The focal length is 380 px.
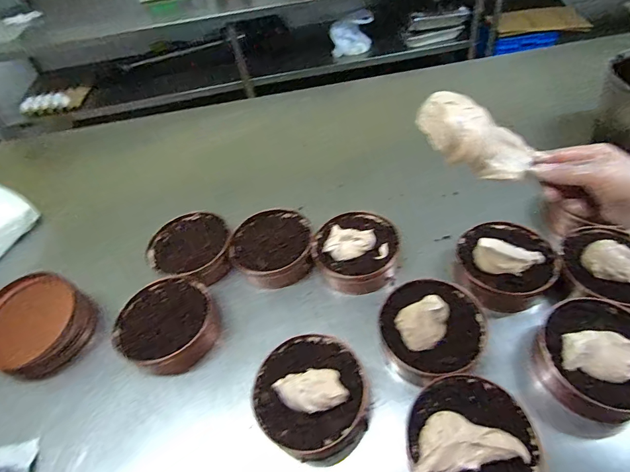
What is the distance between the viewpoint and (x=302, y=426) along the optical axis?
49.0 cm

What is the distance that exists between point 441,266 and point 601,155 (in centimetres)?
29.6

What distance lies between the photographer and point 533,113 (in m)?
1.201

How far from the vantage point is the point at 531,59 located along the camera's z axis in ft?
3.761

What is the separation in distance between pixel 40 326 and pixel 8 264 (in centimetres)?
27.9

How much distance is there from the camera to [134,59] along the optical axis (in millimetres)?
2160

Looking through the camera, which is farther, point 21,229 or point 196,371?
point 21,229

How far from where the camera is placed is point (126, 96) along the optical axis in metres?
2.219

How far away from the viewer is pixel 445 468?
1.349 feet

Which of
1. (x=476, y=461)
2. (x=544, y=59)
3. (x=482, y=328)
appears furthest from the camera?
(x=544, y=59)

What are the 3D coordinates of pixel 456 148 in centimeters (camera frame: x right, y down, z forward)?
(14.2, -8.7, 36.2)

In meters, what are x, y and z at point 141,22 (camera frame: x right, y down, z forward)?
(-0.917, -1.140, 2.099)

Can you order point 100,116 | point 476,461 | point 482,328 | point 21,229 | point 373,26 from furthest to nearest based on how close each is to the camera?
1. point 100,116
2. point 373,26
3. point 21,229
4. point 482,328
5. point 476,461

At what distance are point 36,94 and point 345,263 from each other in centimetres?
211.3

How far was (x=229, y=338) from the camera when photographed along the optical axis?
2.062 ft

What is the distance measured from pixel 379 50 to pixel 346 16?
27.1cm

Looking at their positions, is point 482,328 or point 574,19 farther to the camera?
point 574,19

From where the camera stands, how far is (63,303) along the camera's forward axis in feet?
2.113

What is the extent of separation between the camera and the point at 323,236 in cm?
68.8

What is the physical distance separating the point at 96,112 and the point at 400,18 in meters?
1.741

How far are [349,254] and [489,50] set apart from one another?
2104mm

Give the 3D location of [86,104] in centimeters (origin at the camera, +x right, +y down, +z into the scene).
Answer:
(-120.7, -70.0, 212.1)

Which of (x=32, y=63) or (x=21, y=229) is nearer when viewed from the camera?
(x=21, y=229)
